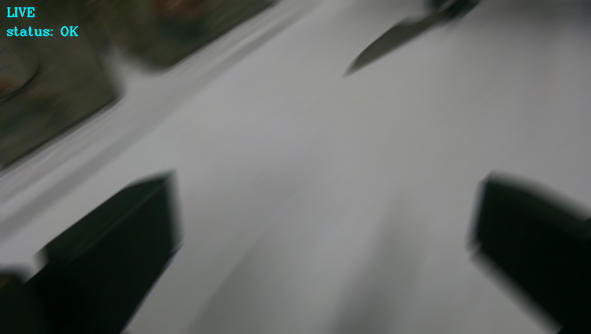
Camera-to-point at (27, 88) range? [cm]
~13.3 cm
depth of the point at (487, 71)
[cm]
~23.0 cm
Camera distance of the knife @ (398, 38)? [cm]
~24.9 cm
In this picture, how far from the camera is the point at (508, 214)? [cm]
~7.1 cm
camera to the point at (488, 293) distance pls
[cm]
~12.6 cm
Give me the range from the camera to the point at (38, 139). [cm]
~14.7 cm
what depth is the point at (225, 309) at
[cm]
~11.4 cm
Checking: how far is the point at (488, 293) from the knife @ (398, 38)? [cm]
~20.0 cm
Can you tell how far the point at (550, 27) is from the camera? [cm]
~28.6 cm
